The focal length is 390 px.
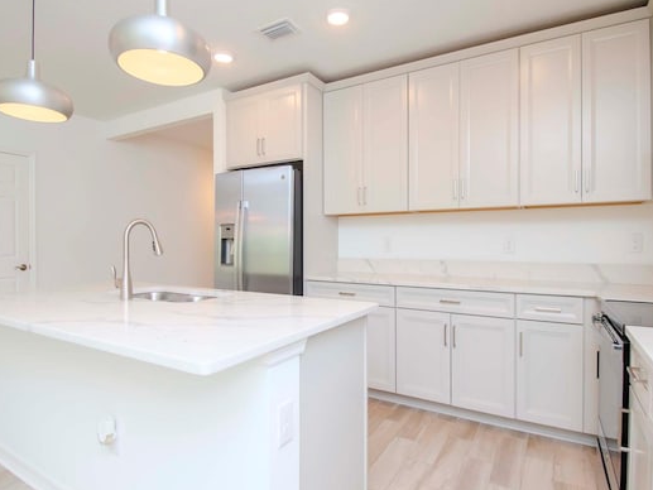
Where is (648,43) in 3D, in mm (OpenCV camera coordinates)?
(1814, -1134, 2264)

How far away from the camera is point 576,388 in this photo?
2205 mm

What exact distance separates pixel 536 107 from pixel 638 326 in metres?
1.66

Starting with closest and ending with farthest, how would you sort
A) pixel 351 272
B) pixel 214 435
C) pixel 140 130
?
pixel 214 435 → pixel 351 272 → pixel 140 130

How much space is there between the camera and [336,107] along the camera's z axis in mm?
3286

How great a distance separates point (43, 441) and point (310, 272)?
1927mm

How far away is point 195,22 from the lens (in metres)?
2.48

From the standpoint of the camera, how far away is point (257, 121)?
11.0 ft

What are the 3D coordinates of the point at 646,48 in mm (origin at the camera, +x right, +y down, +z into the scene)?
(1805, -1109, 2270)

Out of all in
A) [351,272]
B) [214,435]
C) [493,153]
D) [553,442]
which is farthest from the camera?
[351,272]

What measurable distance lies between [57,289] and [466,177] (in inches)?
104

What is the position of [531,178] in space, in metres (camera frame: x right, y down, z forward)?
(1.32, -0.43, 2.57)

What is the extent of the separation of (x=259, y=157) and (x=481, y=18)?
189 centimetres

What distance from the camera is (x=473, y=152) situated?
274cm

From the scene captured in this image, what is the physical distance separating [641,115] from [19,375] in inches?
143

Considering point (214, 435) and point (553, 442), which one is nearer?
point (214, 435)

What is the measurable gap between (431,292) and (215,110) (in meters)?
2.50

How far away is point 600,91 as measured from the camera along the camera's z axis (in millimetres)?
2382

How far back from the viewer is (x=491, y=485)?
1.85 metres

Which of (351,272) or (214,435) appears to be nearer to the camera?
(214,435)

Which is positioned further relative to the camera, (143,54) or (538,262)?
(538,262)

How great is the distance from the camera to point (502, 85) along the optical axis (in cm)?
264

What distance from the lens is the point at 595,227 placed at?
2.66 meters
